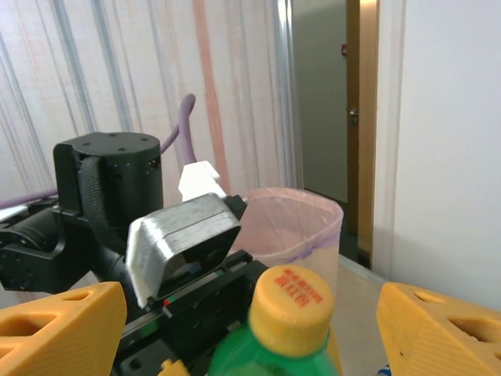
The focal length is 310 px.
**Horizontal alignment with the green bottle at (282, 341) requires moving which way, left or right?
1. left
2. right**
2

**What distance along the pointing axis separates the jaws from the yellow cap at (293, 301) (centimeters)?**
1.2 cm

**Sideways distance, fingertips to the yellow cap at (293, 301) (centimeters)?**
right 1.5 cm

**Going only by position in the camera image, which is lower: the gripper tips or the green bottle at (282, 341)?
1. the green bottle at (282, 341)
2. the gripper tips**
1

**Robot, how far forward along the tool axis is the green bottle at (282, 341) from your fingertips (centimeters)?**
0.5 cm

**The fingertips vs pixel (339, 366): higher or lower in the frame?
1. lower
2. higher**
2

